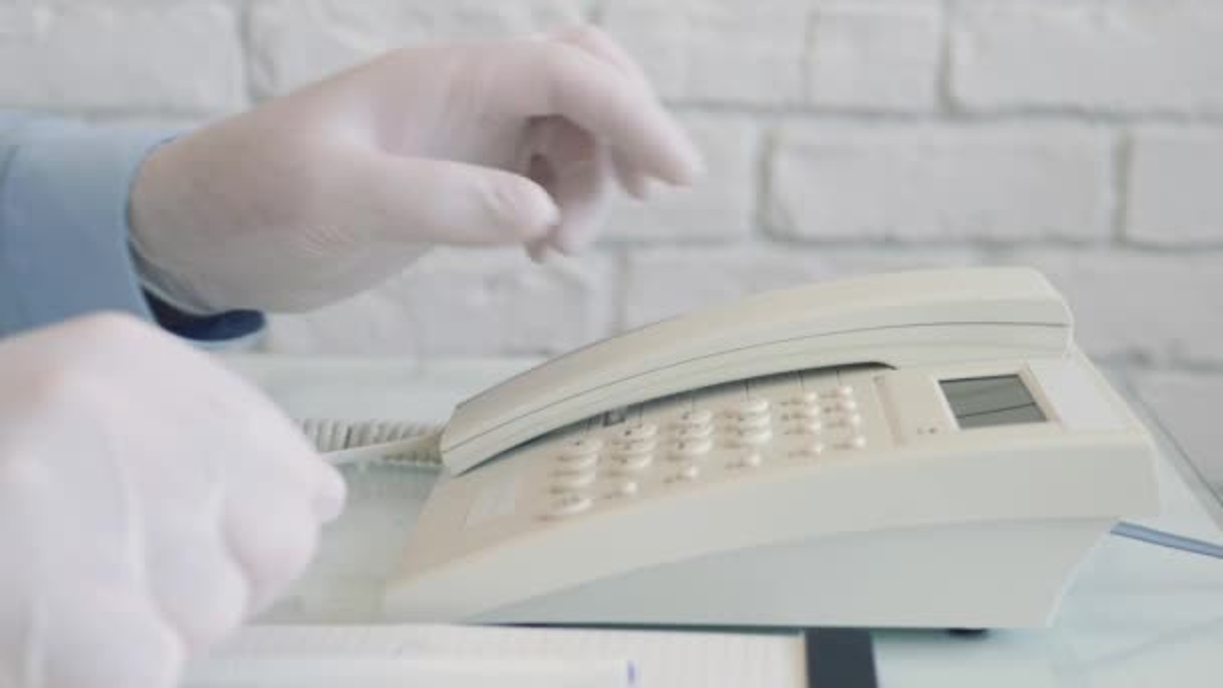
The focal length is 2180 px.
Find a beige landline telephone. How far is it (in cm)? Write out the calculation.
Location: (791, 467)
Edges: (423, 516), (1135, 419)
Size in pixels = √((1135 − 423)² + (516 − 419)²) = 719 px
True size ≈ 20.9 cm
Depth = focal length × true size / size in pixels = 2180 × 20.9 / 719 = 63.4 cm
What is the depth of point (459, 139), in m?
0.783
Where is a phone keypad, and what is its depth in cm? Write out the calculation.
Location: (711, 439)
Edges: (538, 479), (880, 403)
Size in pixels = √((880 − 538)² + (479 − 403)²) = 350 px
True size ≈ 10.5 cm
Depth = focal length × true size / size in pixels = 2180 × 10.5 / 350 = 65.4 cm
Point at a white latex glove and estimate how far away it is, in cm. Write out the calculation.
Location: (401, 172)
Edges: (135, 240), (658, 103)
Size in pixels = √((658 − 135)² + (240 − 103)²) = 541 px
True size ≈ 19.0 cm
Depth = focal length × true size / size in pixels = 2180 × 19.0 / 541 = 76.6 cm
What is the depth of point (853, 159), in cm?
98.9
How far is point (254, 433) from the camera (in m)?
0.521
